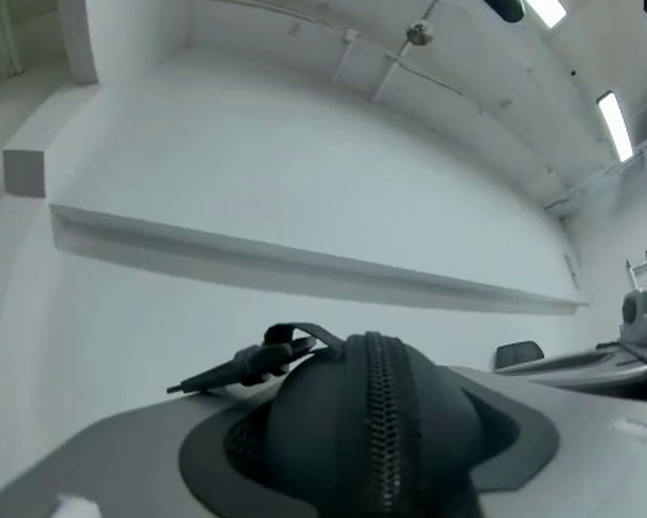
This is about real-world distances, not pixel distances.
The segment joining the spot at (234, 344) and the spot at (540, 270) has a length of 2.41 meters.
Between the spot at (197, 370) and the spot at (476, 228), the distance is 1.80 meters.
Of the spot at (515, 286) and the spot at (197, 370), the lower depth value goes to the spot at (197, 370).
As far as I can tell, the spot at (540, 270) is 1.43 meters from the camera.
